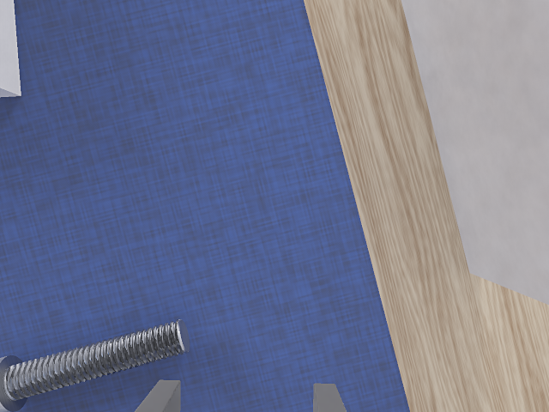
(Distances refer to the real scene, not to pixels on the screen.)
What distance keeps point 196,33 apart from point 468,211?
2.525 feet

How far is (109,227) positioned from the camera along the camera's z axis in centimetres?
21.8

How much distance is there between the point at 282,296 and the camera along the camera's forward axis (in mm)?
221

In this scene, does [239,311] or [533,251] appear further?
[533,251]

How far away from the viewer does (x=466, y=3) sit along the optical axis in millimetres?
681

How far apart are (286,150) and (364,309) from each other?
8.6 centimetres

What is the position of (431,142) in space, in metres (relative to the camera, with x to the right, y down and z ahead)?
(0.321, -0.130, 0.927)

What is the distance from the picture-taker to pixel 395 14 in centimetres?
91.7

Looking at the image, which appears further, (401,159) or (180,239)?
(401,159)

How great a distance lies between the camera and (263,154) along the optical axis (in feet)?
0.72

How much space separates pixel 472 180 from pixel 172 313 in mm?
726

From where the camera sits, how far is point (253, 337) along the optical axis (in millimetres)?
221

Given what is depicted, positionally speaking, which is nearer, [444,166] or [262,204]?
[262,204]

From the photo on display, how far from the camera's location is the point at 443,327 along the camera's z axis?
0.94 meters

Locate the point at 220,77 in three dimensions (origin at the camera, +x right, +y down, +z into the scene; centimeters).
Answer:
(-2.6, -6.1, 21.7)

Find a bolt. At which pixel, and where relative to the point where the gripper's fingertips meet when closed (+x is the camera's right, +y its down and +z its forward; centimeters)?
[87,362], offset (-7.4, 0.4, 5.6)

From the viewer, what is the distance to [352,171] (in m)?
0.93

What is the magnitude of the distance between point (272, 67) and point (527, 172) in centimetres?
55.2
